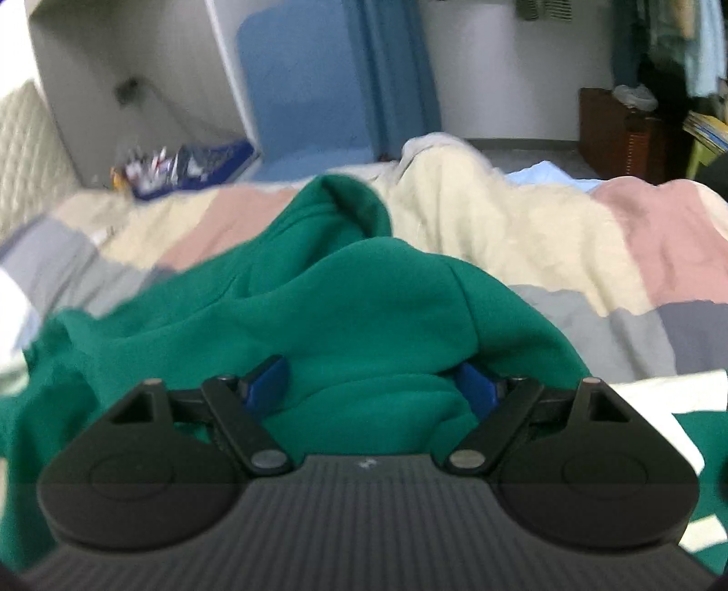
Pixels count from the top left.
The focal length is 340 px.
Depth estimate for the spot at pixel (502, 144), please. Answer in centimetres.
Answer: 171.8 centimetres
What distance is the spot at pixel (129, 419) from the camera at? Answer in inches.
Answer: 2.7 inches
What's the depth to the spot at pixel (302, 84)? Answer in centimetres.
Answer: 86.8 centimetres
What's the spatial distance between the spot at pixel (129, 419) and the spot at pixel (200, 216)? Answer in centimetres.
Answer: 44.7 centimetres
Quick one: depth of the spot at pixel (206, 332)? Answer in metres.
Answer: 0.144 metres
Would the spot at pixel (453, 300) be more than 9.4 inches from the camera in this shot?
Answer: no
